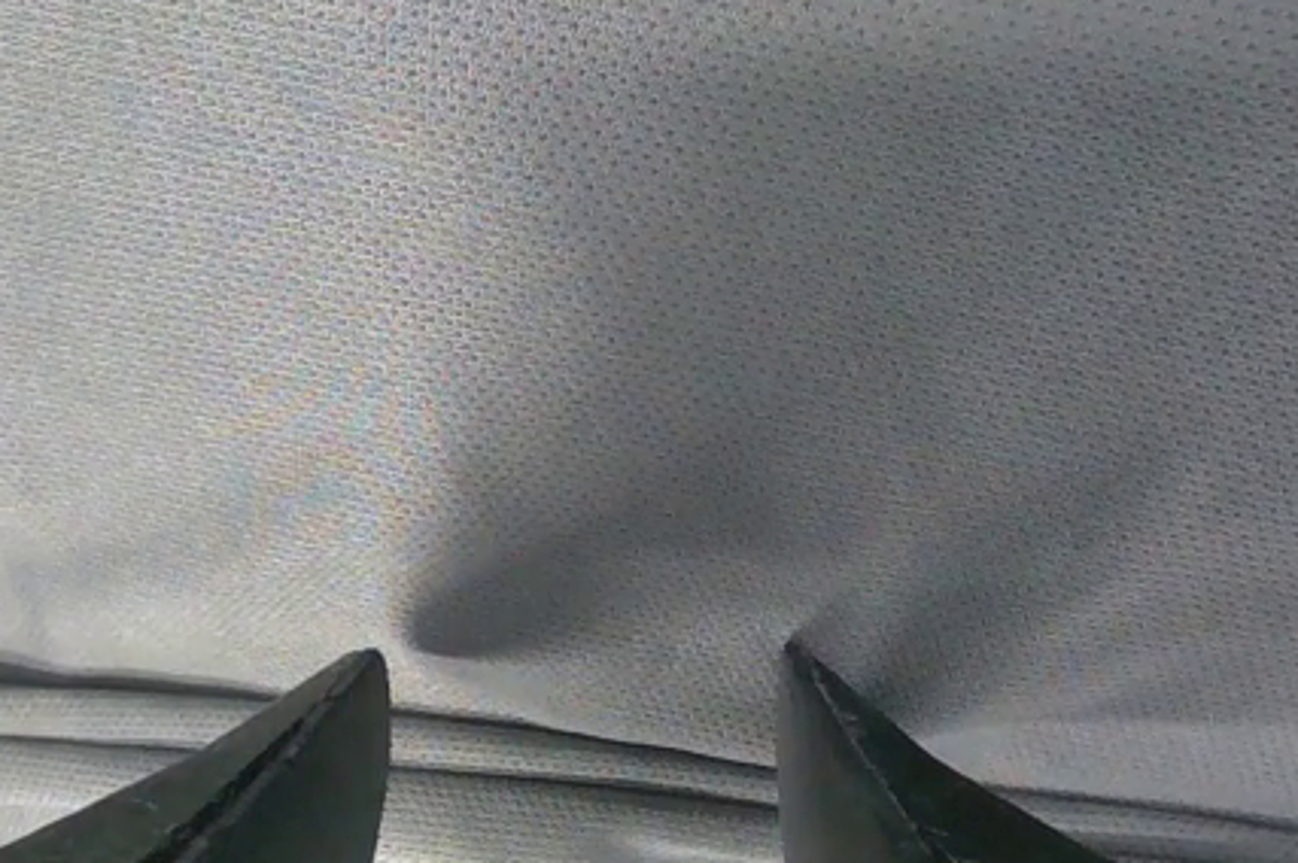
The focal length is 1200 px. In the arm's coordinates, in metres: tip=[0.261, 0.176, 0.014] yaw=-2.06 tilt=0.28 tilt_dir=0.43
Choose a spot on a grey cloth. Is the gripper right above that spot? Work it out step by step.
Grey cloth: pixel (573, 262)
Where the gripper would land: (583, 670)
Gap right in the image ≈ 0.000 m
Gap up in the image ≈ 0.057 m
Image right, in the arm's axes = (cos(yaw), sin(yaw)) = (cos(-2.06), sin(-2.06)) = (-0.470, -0.883)
Image up, in the arm's axes = (-sin(yaw), cos(yaw)) = (0.883, -0.470)
Move = gap right × image right + gap up × image up = 0.000 × (-0.470, -0.883) + 0.057 × (0.883, -0.470) = (0.050, -0.027) m
New position = tip + move = (0.261, 0.176) + (0.050, -0.027) = (0.311, 0.149) m
Distance to move = √(0.050² + (-0.027)²) = 0.057 m
Lined up (within 0.02 m)? 0.057 ≥ 0.02, so no
